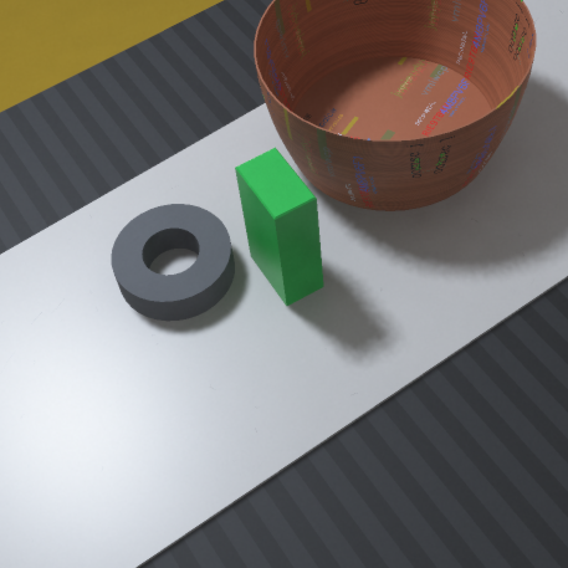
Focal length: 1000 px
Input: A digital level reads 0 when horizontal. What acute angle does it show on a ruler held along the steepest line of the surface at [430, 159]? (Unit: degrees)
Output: 83°
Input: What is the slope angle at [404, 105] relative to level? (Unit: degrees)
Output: 0°
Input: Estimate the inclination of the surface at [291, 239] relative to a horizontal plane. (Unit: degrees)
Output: 90°
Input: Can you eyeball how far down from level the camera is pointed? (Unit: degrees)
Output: 55°
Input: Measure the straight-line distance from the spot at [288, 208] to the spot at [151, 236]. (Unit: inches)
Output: 4 inches
